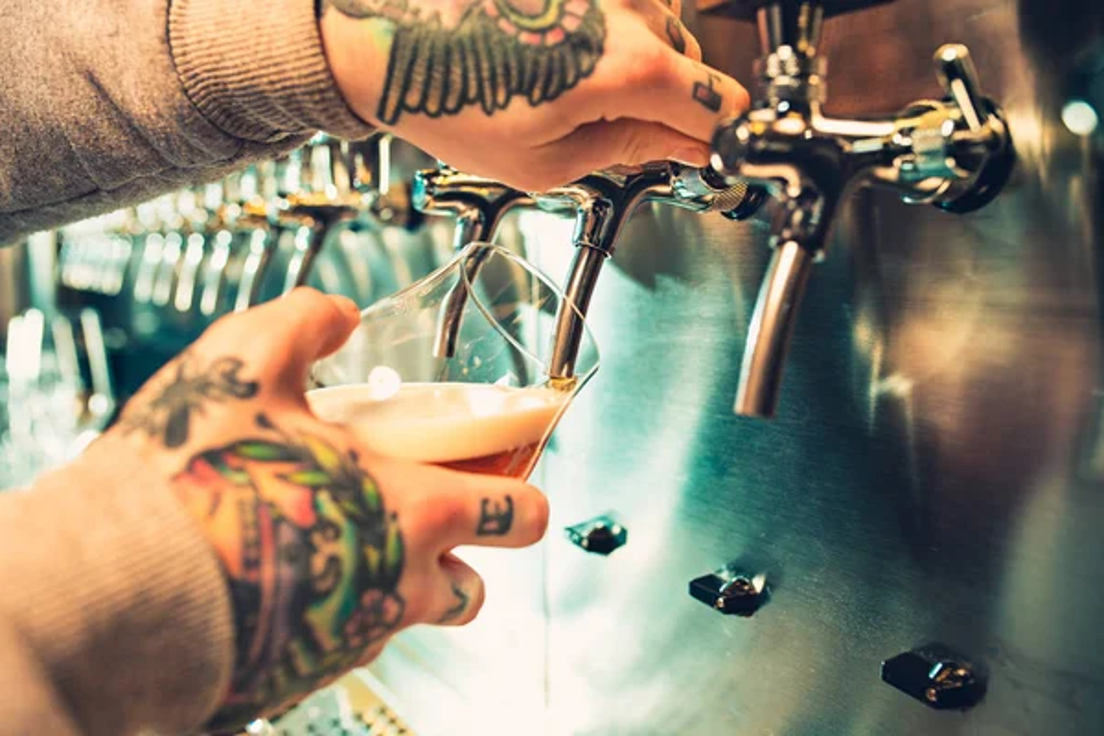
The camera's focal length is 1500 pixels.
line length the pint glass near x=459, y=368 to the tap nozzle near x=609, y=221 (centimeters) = 7.6
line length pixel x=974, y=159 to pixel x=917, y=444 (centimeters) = 9.9
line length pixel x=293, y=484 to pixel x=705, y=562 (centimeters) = 22.1
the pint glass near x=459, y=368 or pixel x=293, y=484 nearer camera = pixel x=293, y=484
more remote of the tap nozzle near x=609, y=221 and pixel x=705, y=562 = pixel x=705, y=562
